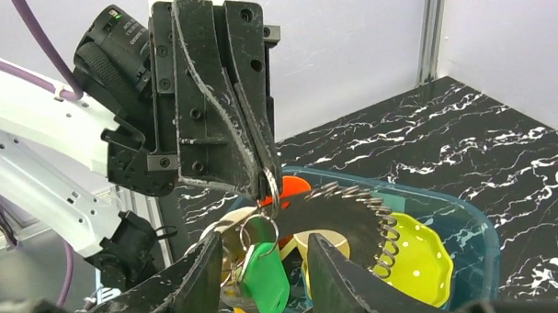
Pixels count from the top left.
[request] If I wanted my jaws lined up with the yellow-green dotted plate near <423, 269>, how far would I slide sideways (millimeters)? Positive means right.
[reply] 209
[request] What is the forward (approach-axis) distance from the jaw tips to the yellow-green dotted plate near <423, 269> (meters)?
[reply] 0.148
